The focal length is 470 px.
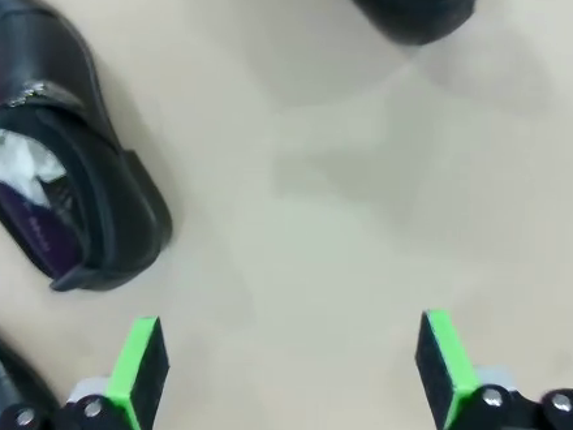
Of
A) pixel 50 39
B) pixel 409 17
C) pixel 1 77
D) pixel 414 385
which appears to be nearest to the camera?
pixel 409 17

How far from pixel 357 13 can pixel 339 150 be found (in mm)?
90

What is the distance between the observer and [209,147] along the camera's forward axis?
313 mm

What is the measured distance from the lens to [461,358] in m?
0.108

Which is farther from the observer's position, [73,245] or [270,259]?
[270,259]

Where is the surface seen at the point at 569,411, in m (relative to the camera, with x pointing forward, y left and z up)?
(0.084, -0.061, -0.044)

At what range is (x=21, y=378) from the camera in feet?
1.183

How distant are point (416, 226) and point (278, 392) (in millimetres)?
164

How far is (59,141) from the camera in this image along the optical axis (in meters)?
0.243

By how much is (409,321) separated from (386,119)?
14.0 cm

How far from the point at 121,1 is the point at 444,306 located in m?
0.314

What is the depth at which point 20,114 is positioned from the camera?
0.235 metres

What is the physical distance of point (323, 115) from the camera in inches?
11.72

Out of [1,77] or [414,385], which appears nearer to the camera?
[1,77]

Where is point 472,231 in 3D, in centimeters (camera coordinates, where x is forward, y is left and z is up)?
(30.0, -12.4, -1.2)

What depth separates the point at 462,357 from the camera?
0.353 ft

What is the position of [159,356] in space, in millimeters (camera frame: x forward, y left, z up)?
(129, 36, -41)

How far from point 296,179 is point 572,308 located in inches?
8.84

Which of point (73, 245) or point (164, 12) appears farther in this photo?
point (164, 12)

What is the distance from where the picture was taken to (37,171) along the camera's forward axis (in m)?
0.274

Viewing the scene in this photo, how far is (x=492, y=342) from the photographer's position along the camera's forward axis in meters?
0.314

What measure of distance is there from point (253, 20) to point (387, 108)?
0.105 metres

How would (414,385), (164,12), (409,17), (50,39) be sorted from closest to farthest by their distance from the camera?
(409,17)
(50,39)
(164,12)
(414,385)
